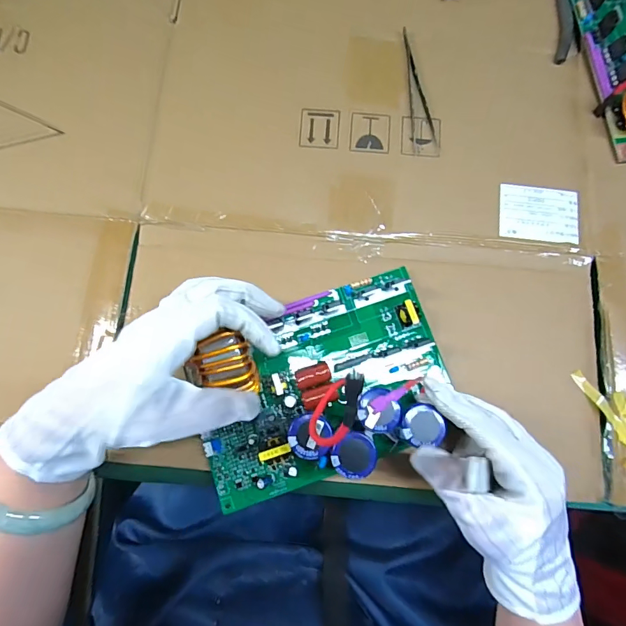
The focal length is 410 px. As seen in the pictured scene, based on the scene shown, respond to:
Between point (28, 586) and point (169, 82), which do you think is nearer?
point (28, 586)

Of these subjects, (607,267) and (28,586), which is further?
(607,267)

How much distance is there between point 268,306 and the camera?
28.3 cm

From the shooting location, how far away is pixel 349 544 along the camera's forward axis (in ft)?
1.302

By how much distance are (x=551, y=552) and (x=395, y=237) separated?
25.0 cm

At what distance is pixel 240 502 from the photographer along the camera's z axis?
310 mm

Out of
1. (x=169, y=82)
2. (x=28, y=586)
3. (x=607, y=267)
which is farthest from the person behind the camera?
(x=169, y=82)

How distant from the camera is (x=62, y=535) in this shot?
0.921 feet

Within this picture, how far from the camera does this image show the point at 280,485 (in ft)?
1.020

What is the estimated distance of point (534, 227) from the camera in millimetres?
362

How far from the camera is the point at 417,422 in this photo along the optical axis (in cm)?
27.2

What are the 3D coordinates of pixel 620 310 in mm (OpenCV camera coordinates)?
(256, -2, 342)

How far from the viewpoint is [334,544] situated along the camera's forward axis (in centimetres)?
39.1

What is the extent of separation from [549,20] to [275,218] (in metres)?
0.335

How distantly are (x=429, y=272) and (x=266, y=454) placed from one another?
200mm

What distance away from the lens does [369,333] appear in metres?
0.334

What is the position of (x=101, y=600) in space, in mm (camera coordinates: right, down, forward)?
(-205, 278, 399)

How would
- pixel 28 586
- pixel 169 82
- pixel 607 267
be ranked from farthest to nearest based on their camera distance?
pixel 169 82 → pixel 607 267 → pixel 28 586

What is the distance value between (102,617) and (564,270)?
527mm

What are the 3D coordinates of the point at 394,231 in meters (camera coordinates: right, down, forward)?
(0.071, -0.072, 0.360)

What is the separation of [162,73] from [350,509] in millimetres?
464

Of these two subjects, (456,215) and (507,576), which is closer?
(507,576)

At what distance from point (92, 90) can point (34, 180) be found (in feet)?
0.329
